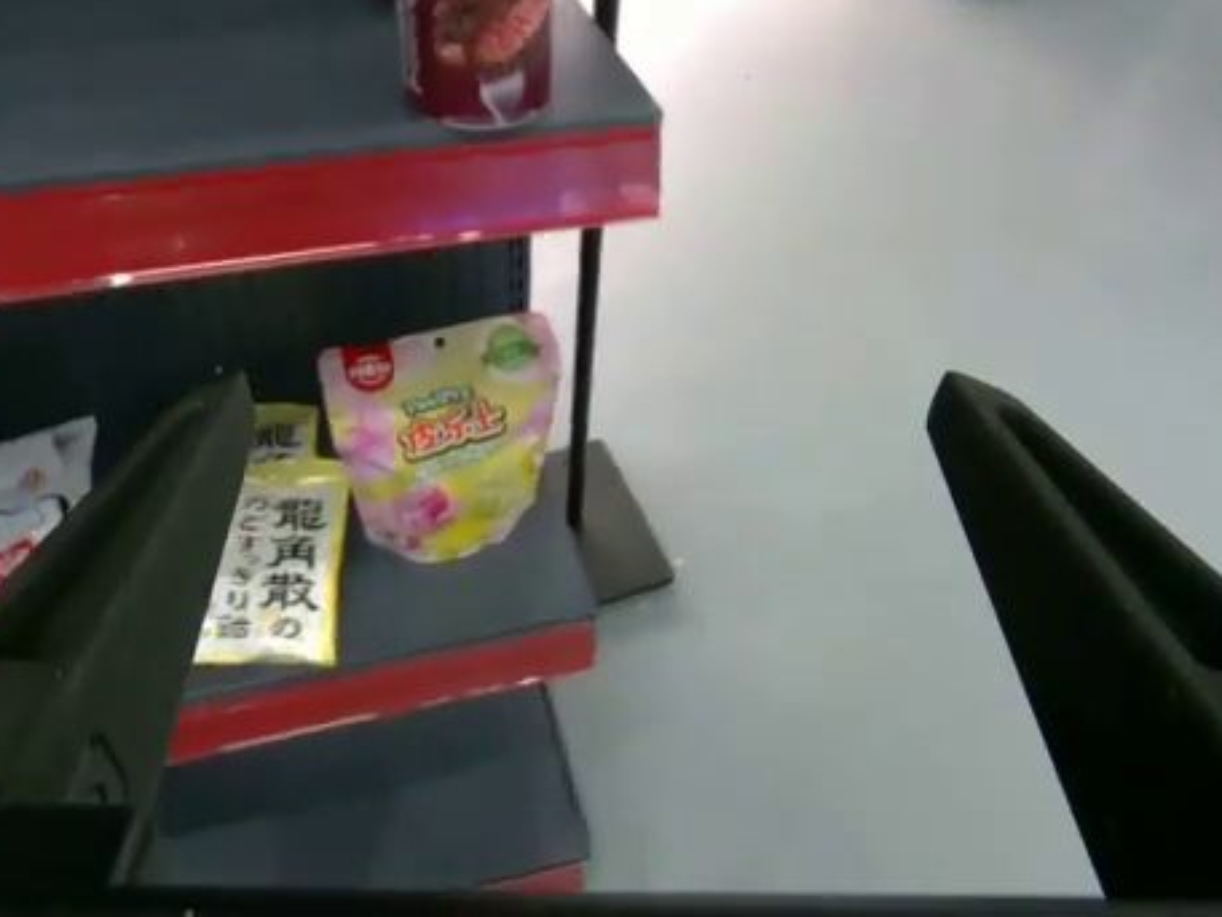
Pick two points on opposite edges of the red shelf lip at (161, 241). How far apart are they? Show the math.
Actual size ~ 4.0 cm
Endpoints: (155, 178), (166, 279)
Size in pixels = sqrt((166 - 155)**2 + (279 - 178)**2) = 102 px
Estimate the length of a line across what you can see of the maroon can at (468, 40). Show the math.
Actual size ~ 5.9 cm
Endpoints: (403, 40), (550, 40)
Size in pixels = 550 - 403 = 147 px
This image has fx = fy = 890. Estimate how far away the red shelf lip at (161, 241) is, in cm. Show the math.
Distance from the camera = focal length * actual size / size in pixels = 890 * 4.0 / 102 = 34.9 cm
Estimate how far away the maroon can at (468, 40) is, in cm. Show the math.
Distance from the camera = focal length * actual size / size in pixels = 890 * 5.9 / 147 = 35.7 cm
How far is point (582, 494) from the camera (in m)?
1.278
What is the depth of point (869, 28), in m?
2.590
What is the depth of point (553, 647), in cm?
70.0
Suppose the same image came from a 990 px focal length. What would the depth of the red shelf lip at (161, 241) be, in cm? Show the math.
Distance from the camera = focal length * actual size / size in pixels = 990 * 4.0 / 102 = 38.8 cm
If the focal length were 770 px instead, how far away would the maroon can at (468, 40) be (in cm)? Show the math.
Distance from the camera = focal length * actual size / size in pixels = 770 * 5.9 / 147 = 30.9 cm
